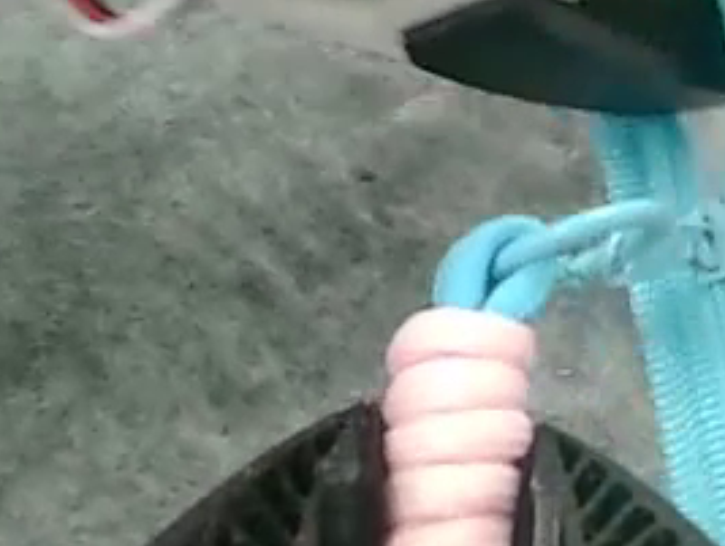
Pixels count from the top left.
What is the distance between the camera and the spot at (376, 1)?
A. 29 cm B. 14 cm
B
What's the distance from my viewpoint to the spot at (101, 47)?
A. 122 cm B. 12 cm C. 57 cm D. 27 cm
D
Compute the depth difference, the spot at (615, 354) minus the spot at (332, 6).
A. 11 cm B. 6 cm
A
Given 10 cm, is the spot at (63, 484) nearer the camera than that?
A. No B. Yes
A
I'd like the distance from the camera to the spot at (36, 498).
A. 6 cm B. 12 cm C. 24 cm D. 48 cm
C
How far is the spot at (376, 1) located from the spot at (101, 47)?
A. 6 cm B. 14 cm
B
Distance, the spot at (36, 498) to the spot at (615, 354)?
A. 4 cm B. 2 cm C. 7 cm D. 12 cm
D
